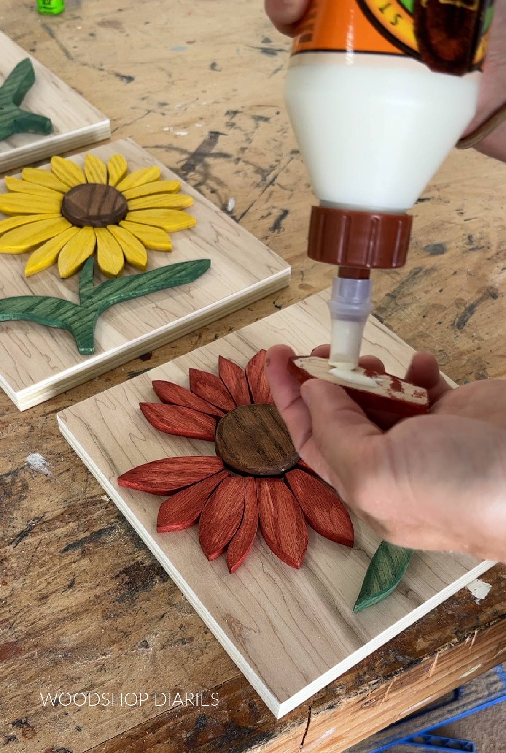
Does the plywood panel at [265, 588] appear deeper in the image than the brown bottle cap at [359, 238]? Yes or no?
Yes
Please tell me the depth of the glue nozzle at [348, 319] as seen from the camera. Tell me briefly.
Around 39.7 cm.
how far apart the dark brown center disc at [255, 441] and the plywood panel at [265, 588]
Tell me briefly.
7.2 cm or so.
